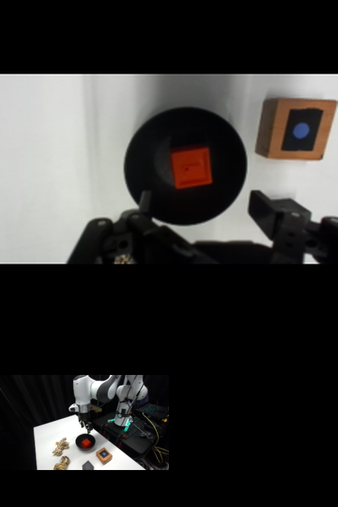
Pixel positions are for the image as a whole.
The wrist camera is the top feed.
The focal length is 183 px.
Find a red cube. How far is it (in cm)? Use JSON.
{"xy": [192, 168], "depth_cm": 27.3}
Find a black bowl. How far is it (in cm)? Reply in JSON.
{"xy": [144, 144], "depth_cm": 28.0}
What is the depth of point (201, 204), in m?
0.300
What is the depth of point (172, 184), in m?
0.323
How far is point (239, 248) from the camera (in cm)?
8.5
